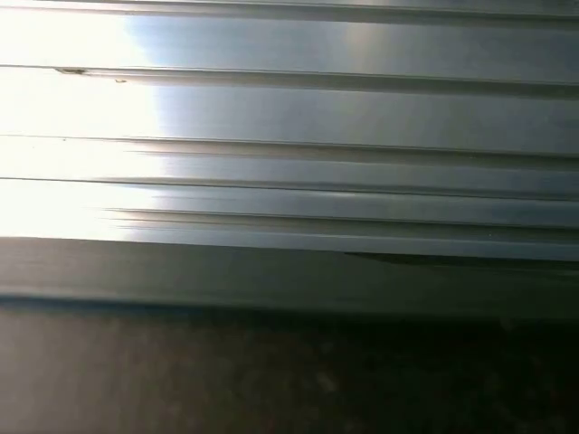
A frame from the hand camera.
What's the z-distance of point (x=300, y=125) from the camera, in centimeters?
Approximately 19.8 centimeters.
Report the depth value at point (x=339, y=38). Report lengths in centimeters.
19.4 centimeters from the camera.
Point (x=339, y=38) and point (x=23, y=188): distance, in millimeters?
They're about 203 millimeters apart.
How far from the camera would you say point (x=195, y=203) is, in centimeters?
Point (x=195, y=203) sits about 21.0 centimeters away.
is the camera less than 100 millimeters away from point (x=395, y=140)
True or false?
false
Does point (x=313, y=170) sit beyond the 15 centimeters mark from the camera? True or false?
true
